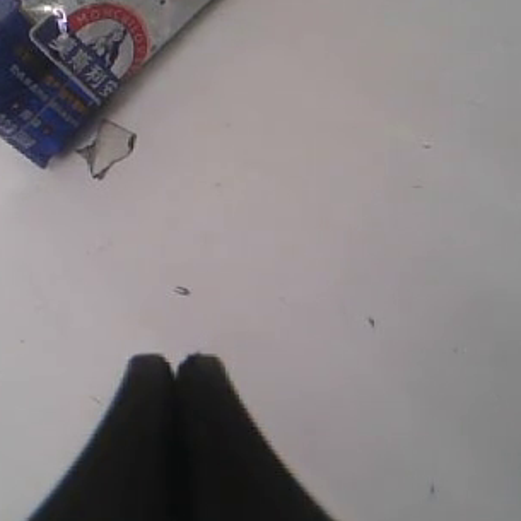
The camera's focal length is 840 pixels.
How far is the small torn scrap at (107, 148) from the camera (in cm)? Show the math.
Actual size ≈ 1.9 cm
Endpoints: (90, 170), (123, 129)
Size in the image = √((123 − 90)² + (170 − 129)²) = 53 px
Depth = focal length × actual size / size in the image = 840 × 1.9 / 53 = 30.1 cm
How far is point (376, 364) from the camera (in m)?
0.216
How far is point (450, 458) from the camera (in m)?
0.197
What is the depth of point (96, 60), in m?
0.291
